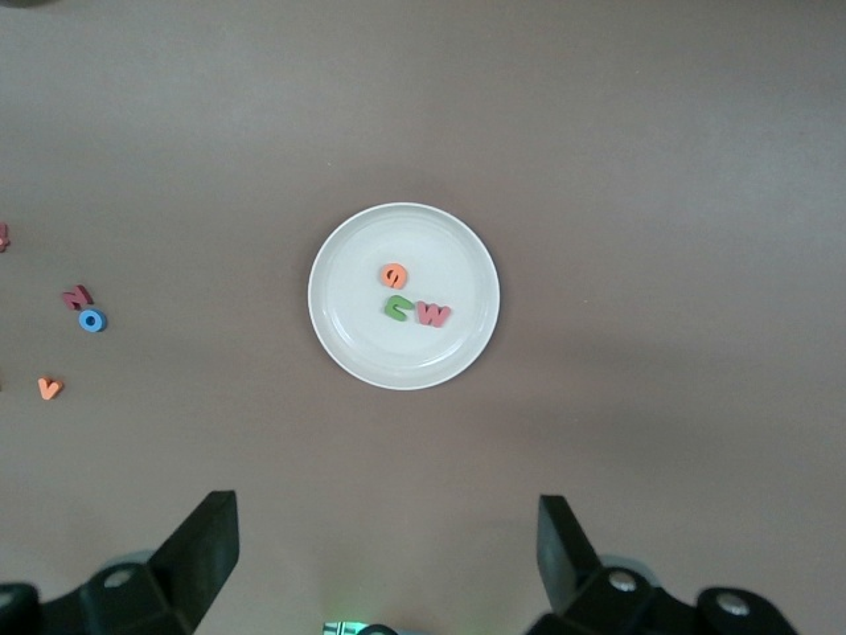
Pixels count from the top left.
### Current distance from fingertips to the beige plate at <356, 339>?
40.5 cm

